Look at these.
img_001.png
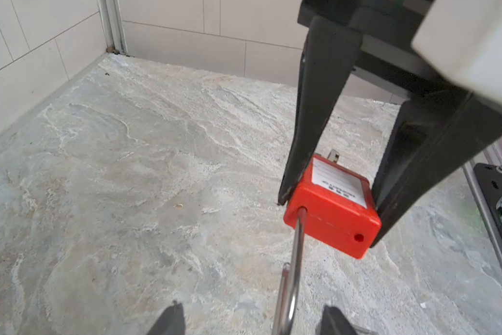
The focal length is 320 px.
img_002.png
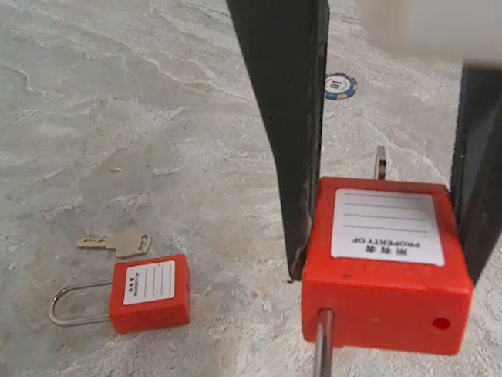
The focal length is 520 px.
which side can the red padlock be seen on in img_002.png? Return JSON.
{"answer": "right"}
